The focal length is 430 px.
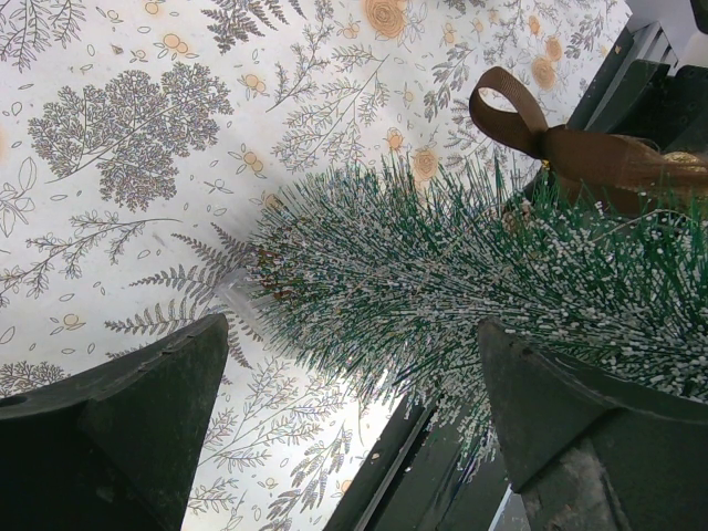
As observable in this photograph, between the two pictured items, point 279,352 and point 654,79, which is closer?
point 654,79

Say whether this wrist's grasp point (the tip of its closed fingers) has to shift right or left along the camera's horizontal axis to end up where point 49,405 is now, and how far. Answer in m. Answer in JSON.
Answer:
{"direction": "left", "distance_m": 0.048}

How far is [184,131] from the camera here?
30.5cm

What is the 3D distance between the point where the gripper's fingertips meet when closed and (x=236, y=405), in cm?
20.0

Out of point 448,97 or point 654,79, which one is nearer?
point 654,79

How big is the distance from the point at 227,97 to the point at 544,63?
385mm

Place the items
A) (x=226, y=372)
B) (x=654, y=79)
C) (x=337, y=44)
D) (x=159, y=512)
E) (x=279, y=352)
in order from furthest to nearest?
(x=337, y=44)
(x=279, y=352)
(x=226, y=372)
(x=654, y=79)
(x=159, y=512)

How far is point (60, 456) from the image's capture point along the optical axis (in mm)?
66

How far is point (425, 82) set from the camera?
0.414m

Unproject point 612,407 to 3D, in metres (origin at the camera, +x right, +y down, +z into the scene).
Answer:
(0.043, 0.023, 0.072)

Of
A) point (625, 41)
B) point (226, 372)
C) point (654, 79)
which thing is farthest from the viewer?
point (625, 41)

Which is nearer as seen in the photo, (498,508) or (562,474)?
(562,474)

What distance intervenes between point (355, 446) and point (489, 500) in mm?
167

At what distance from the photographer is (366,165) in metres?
0.377

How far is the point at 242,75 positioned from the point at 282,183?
0.282ft

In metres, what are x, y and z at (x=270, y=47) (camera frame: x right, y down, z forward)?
(-0.068, -0.177, 0.340)

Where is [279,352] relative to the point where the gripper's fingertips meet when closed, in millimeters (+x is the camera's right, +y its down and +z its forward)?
(-56, 44, 181)

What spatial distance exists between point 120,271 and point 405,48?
317 millimetres

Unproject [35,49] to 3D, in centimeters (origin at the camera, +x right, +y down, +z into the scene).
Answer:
(-19.9, -13.7, 26.6)

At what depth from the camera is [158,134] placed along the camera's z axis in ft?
0.975

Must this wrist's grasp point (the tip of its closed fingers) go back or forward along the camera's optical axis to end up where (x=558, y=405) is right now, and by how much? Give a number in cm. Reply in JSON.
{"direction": "back", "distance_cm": 5.9}

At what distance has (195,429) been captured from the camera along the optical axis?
120mm

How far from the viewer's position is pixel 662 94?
25.2 cm

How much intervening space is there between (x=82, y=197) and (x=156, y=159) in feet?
0.173

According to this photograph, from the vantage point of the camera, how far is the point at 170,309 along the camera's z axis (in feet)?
0.967

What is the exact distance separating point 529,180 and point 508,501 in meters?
0.340

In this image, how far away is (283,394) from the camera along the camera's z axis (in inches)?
12.97
